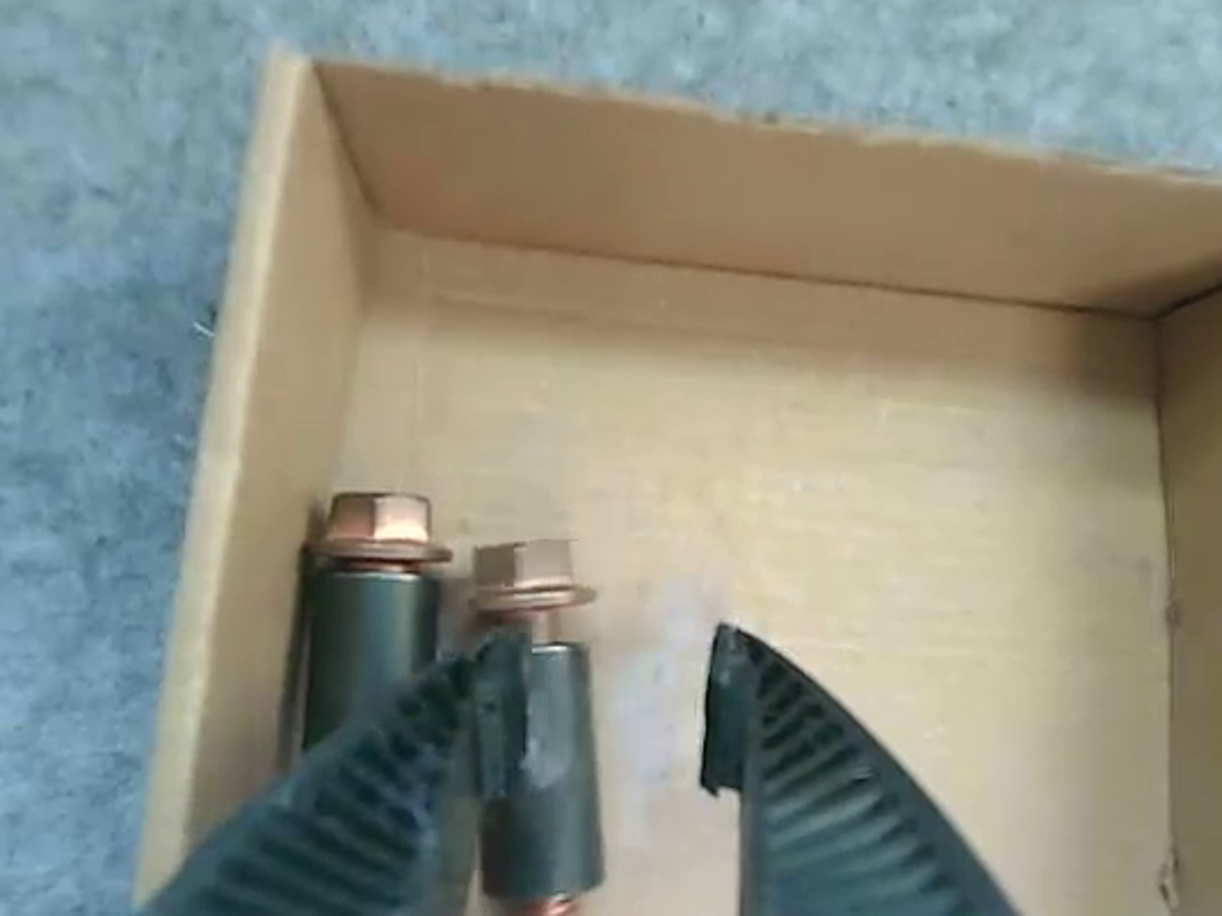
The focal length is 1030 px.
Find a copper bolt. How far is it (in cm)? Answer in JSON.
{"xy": [375, 526], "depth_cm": 14.3}
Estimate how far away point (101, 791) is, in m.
0.152
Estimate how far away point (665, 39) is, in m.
0.185
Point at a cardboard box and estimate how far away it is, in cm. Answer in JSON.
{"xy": [944, 412], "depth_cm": 17.8}
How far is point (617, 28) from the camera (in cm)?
18.4
